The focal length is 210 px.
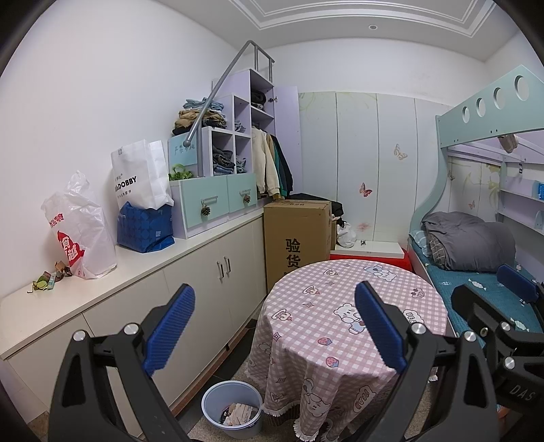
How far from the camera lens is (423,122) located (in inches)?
55.94

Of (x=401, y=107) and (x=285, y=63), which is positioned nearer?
(x=401, y=107)

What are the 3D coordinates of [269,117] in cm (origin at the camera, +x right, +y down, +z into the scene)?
(-4.0, -105.8, 183.3)

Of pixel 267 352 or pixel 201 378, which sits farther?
pixel 201 378

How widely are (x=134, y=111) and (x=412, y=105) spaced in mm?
2267

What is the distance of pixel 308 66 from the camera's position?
5.515ft

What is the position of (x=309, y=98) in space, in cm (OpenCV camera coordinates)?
(36.0, -127.7, 177.5)

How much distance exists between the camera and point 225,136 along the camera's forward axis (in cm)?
128.7

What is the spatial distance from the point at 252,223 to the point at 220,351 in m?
0.86

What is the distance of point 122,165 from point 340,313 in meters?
1.03

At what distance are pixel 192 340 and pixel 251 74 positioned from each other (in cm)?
193.6

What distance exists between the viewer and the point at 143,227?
0.80 meters

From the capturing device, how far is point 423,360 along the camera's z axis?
49mm

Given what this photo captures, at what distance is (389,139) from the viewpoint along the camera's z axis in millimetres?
1612

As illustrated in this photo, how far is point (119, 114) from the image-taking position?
810mm

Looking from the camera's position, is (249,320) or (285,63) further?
(285,63)

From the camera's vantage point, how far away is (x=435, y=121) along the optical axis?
1361 mm

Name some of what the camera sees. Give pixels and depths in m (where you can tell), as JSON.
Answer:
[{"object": "white paper bag", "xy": [139, 177], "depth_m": 0.767}, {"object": "trash", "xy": [49, 277]}, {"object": "blue bag", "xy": [145, 228], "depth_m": 0.801}, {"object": "pale blue bin", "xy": [233, 408]}, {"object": "long white counter", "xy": [143, 272], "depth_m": 0.636}, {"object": "round table", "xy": [401, 289], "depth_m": 0.579}]
